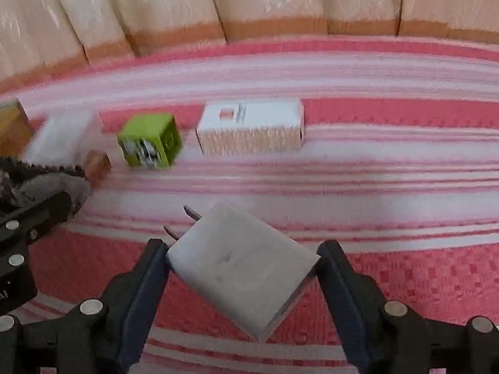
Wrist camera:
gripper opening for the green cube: 5.2 centimetres.
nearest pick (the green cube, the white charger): The white charger.
